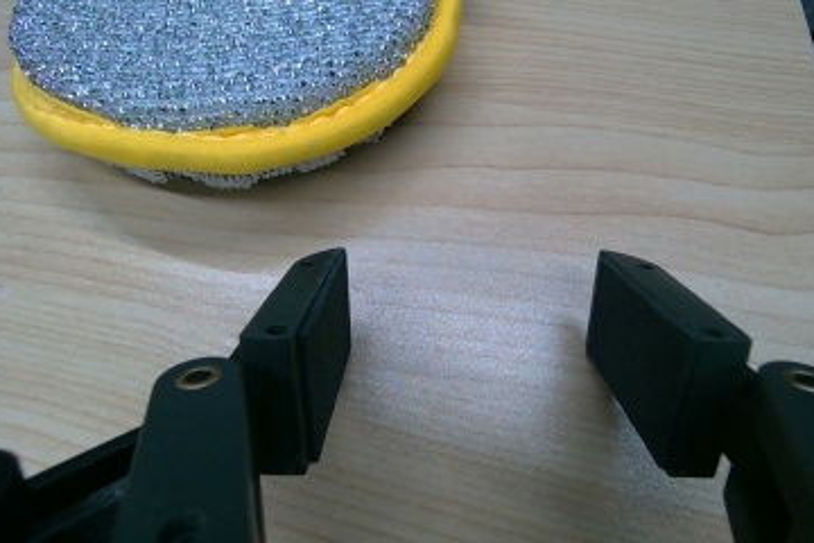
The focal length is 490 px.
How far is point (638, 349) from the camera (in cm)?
8.0
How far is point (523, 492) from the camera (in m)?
0.096
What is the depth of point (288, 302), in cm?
7.6
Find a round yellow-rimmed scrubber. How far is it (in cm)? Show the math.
Position in the image: (222, 93)
Endpoints: (14, 93), (421, 93)
Apparent size = 421 - 14 = 407 px
Physical size ≈ 9.6 cm
Depth = focal length * physical size / apparent size = 490 * 9.6 / 407 = 11.6 cm
